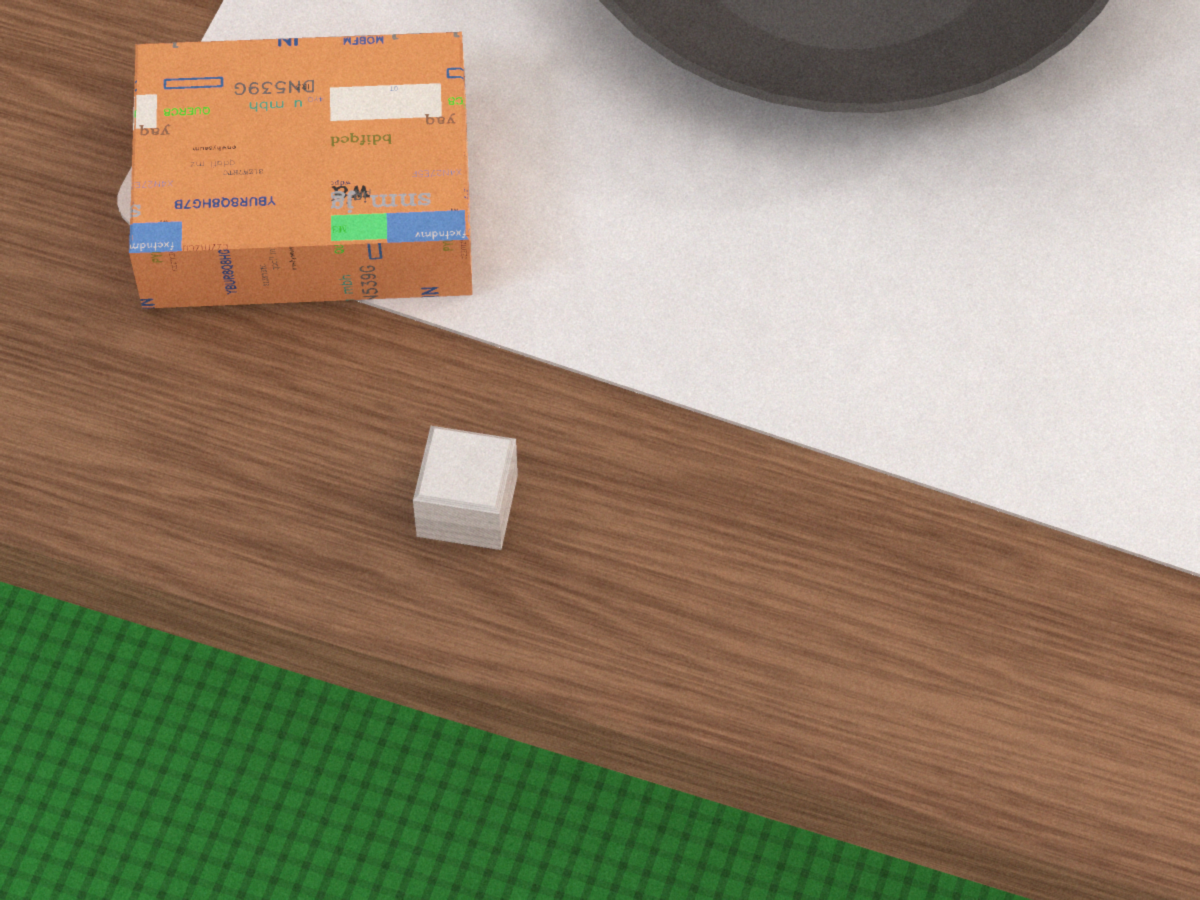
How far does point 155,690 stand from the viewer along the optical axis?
165.3 centimetres

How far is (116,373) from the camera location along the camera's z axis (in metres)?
0.79

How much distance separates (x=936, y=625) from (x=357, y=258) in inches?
6.82

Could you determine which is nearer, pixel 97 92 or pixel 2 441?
pixel 2 441

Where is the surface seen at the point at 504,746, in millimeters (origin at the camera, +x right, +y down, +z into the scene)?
(-51, 158, 1637)

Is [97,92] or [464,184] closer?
[464,184]

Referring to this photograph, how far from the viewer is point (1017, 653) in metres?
0.75

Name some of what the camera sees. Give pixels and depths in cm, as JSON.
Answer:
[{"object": "box", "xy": [300, 170], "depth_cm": 78.5}]

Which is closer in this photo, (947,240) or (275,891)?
(947,240)

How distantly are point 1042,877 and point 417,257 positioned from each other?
0.722 ft

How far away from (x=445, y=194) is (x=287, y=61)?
0.06 m

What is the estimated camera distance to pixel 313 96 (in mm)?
797

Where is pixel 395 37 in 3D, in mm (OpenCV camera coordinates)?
(-54, -108, 806)

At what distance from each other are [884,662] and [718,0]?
0.20 meters

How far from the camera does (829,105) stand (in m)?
0.80

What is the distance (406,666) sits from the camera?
0.75m

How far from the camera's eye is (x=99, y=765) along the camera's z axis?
163.1cm

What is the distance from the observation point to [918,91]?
2.646 feet
